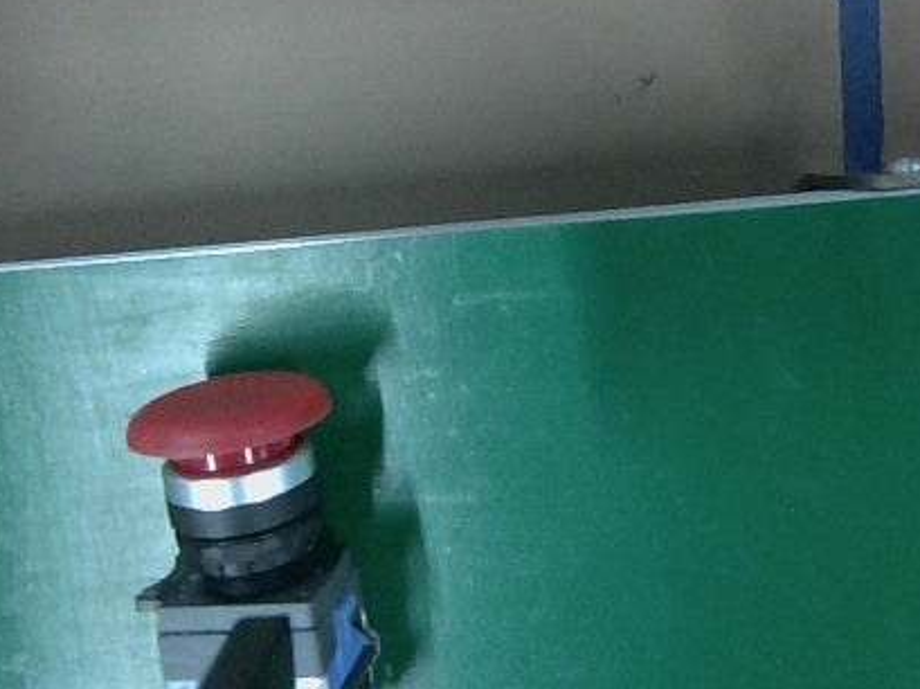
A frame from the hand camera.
How far is the red button from the end of the gripper fingers? Roughly is fine.
8 centimeters

